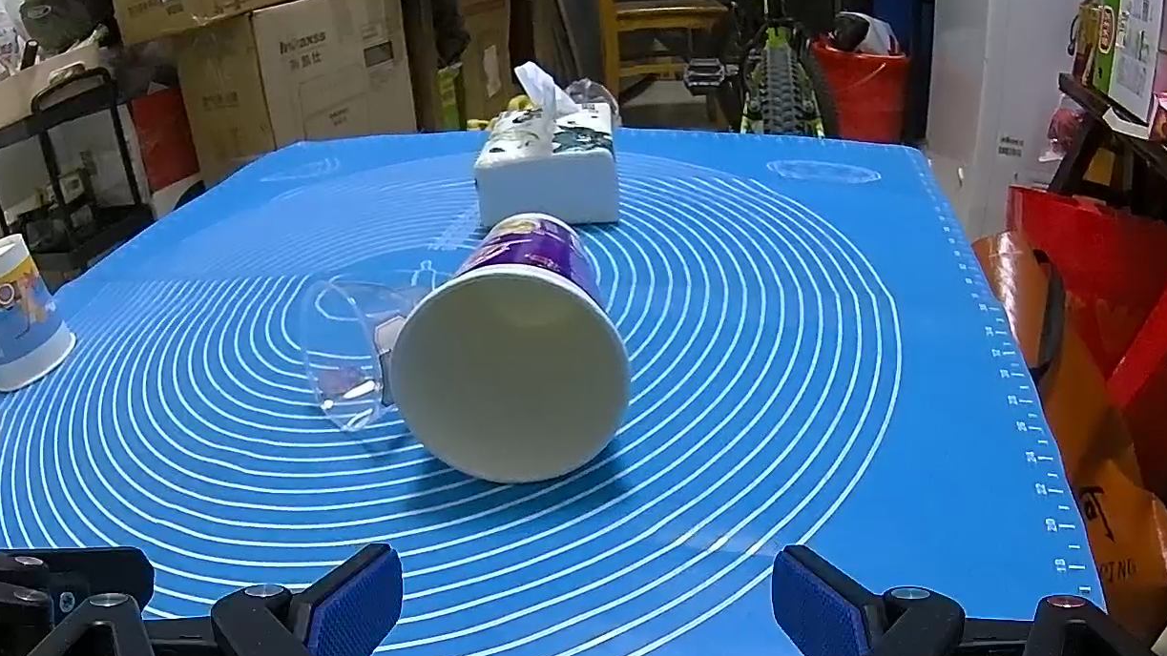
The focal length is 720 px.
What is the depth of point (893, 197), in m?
0.47
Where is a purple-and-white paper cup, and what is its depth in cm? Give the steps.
Position in the image: (511, 374)
Edges: (443, 283), (607, 443)
Apparent size = √((607 - 443)² + (443 - 283)²) = 229 px
True size ≈ 7.7 cm
Depth = focal length × true size / apparent size = 720 × 7.7 / 229 = 24.2 cm
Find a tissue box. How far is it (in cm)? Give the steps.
Position in the image: (570, 180)
Edges: (474, 174), (615, 162)
Apparent size = √((615 - 474)² + (174 - 162)²) = 142 px
True size ≈ 8.7 cm
Depth = focal length × true size / apparent size = 720 × 8.7 / 142 = 44.1 cm
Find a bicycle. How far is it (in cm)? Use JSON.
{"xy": [777, 90], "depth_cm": 75.3}
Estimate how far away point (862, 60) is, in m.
1.77
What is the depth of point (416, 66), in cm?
133.8
